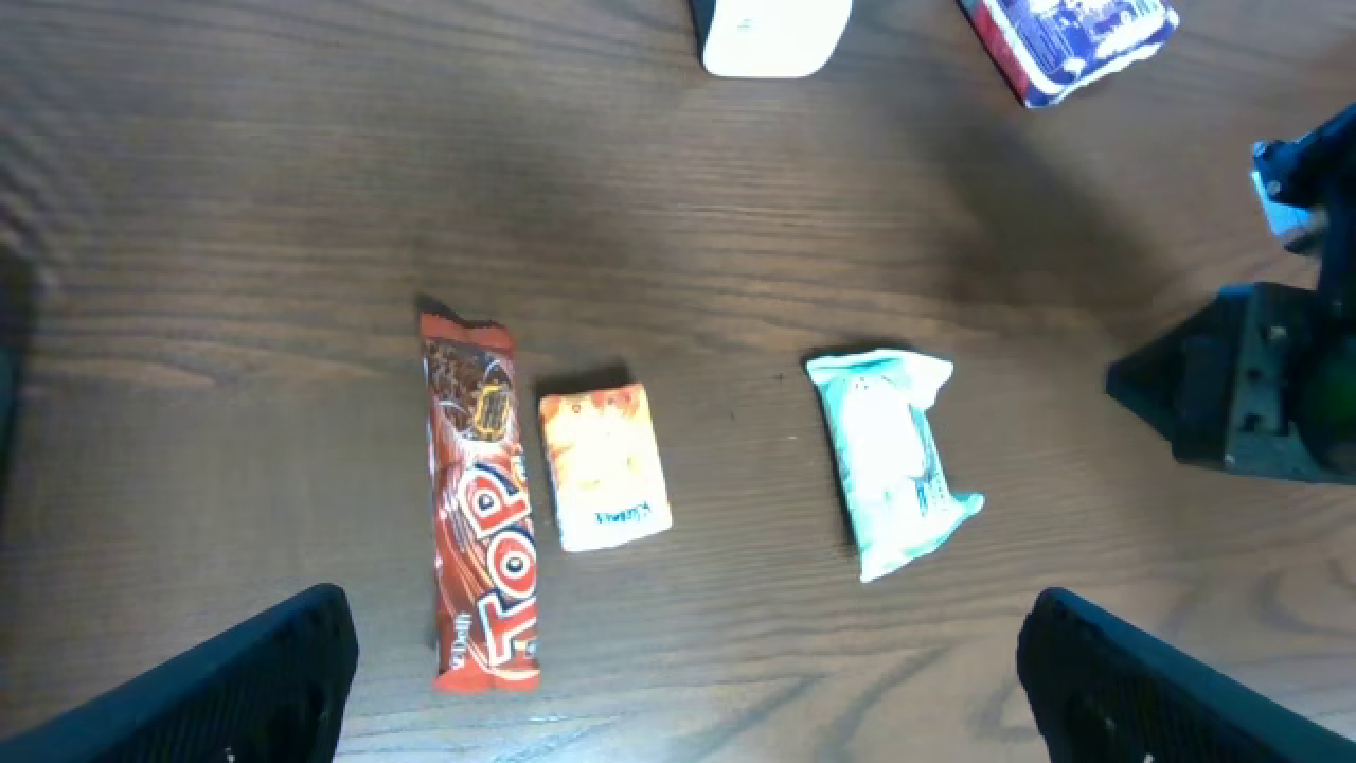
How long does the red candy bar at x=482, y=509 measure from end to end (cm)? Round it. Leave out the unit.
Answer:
17
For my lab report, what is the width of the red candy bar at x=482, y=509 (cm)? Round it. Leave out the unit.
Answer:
4
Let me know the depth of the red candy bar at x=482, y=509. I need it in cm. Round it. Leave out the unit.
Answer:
32
